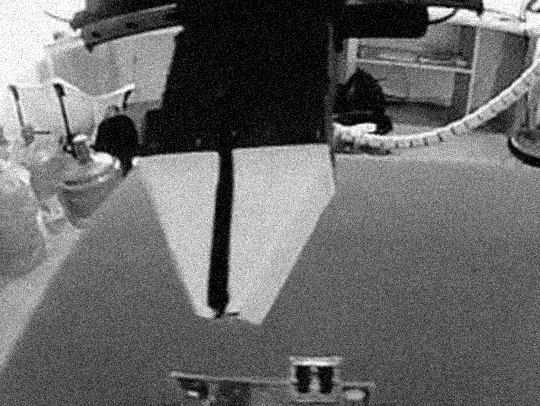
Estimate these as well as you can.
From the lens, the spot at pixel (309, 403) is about 13 centimeters away.
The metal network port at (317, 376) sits 12 centimeters from the camera.
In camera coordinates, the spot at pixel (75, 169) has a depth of 148 centimeters.
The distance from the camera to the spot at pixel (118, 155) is 197 centimeters.
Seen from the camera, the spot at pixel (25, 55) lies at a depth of 216 centimeters.
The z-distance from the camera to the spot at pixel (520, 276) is 35 centimeters.
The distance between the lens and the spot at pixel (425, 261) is 38 centimeters.
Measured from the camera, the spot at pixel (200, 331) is 33 centimeters away.
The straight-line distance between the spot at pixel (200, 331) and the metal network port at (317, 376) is 23 centimeters.
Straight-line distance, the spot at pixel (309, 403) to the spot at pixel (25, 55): 271 centimeters.
